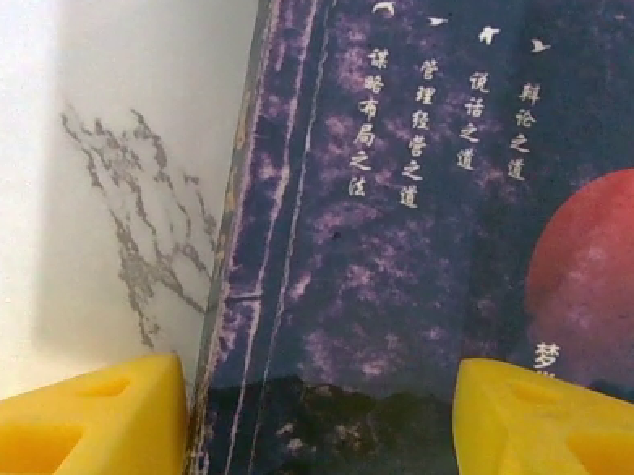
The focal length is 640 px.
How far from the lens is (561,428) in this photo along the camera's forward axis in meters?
0.072

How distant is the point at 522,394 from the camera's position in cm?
8.0

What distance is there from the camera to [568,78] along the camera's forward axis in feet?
0.297

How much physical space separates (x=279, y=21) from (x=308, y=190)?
0.022 meters

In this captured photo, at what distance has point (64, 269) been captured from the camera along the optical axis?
92 millimetres

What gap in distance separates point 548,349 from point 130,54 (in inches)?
2.97

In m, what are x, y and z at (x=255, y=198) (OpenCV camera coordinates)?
(-0.008, -0.005, 0.082)

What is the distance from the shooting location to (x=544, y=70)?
0.294 ft

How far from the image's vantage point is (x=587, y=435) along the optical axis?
0.072 m

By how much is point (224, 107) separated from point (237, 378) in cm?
4.0

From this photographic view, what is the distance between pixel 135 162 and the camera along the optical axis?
0.093 meters

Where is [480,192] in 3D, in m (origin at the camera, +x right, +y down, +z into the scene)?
(0.023, -0.006, 0.090)

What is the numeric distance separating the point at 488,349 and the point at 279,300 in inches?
1.26

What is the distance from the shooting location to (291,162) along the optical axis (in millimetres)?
83

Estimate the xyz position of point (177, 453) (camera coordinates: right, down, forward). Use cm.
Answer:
(-2.0, 3.1, 9.3)

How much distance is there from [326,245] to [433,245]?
1.5cm

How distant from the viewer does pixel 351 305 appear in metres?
0.087

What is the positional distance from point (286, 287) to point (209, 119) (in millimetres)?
29
